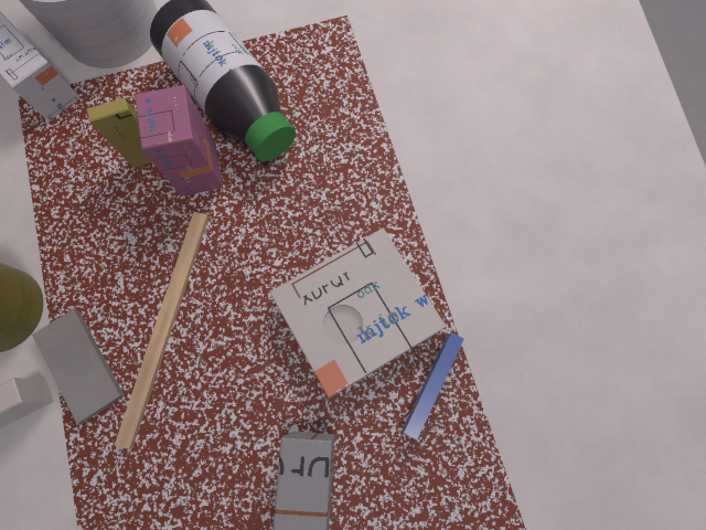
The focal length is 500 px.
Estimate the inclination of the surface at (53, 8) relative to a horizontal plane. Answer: 87 degrees
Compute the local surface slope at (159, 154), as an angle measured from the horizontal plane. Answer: 90 degrees
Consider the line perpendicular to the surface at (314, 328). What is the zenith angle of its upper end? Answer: 0 degrees
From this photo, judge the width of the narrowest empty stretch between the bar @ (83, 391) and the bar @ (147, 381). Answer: 0.6 cm
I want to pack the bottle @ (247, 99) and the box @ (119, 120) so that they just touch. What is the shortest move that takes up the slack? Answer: 3.5 cm
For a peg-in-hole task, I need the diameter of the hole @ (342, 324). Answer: 2.3 cm
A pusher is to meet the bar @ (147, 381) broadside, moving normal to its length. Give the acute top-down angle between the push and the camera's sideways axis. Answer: 14 degrees
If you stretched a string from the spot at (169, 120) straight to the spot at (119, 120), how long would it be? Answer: 3.9 cm
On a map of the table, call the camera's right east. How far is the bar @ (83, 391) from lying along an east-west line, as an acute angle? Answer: 56 degrees
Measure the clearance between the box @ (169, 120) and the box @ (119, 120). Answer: 0.7 cm
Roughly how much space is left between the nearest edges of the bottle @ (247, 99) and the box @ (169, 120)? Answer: 0.4 cm
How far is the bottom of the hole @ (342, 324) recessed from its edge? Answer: 0.3 cm
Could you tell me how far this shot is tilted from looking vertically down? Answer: 15 degrees
